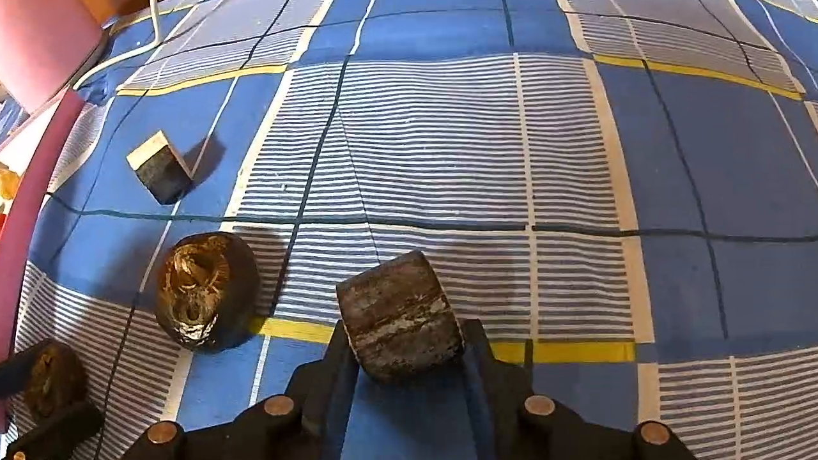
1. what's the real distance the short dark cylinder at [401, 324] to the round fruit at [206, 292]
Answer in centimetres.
7.4 centimetres.
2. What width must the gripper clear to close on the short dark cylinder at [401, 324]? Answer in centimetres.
2.8 centimetres.
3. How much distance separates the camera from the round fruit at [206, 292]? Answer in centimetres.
12.4 centimetres.
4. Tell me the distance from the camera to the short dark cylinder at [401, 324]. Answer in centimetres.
10.0 centimetres.
